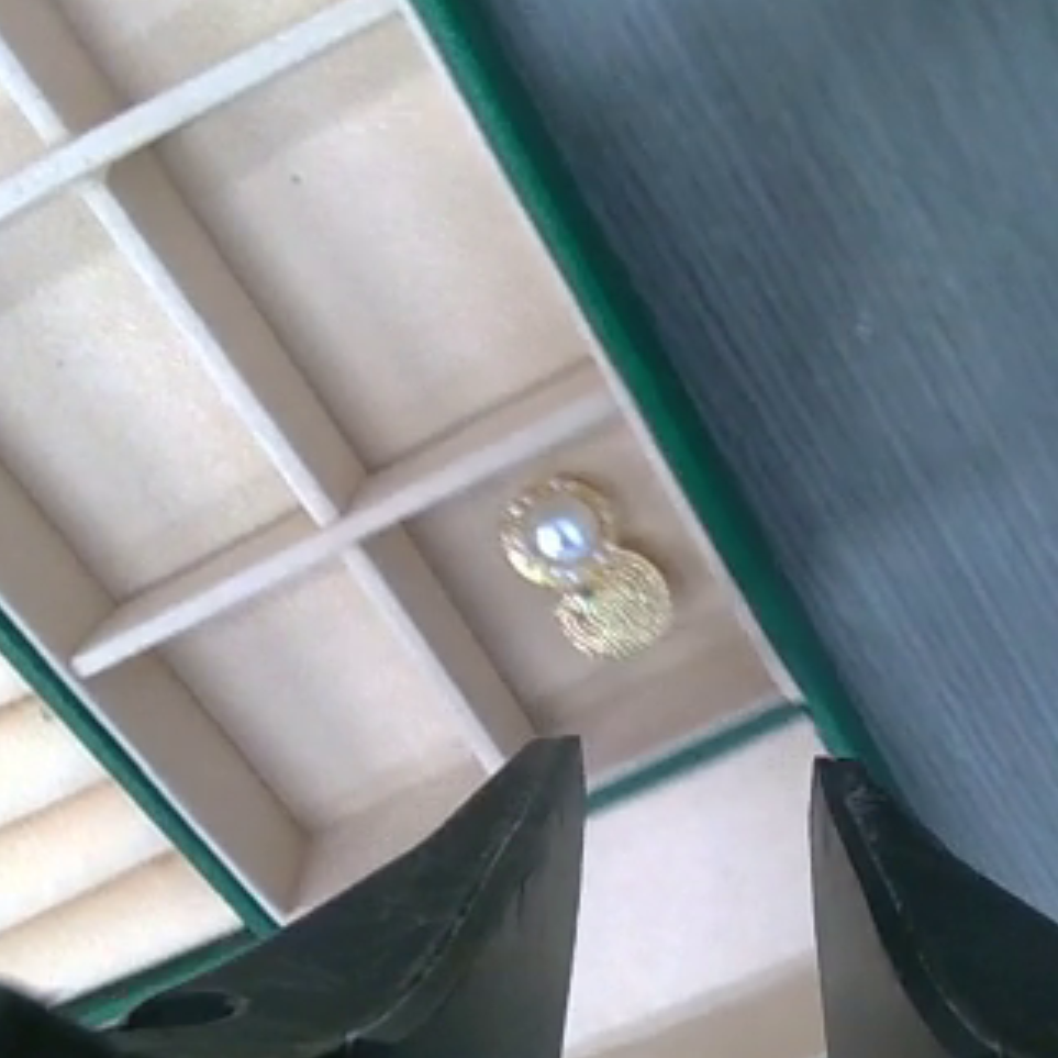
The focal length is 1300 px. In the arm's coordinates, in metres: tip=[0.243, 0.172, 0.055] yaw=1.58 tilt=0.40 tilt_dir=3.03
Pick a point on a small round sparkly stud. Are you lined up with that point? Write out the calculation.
Small round sparkly stud: at (565, 548)
Where the gripper would land: (681, 630)
Error right in the picture ≈ -0.015 m
Error up in the picture ≈ 0.016 m
Picture right, in the arm's axes = (cos(yaw), sin(yaw)) = (cos(1.58), sin(1.58)) = (-0.009, 1.000)
Picture up, in the arm's axes = (-sin(yaw), cos(yaw)) = (-1.000, -0.009)
Move = error right × picture right + error up × picture up = -0.015 × (-0.009, 1.000) + 0.016 × (-1.000, -0.009) = (-0.016, -0.015) m
Goal = tip + move = (0.243, 0.172) + (-0.016, -0.015) = (0.227, 0.157) m
Distance to move = √((-0.016)² + (-0.015)²) = 0.022 m
Lined up (within 0.02 m)? 0.022 ≥ 0.02, so no
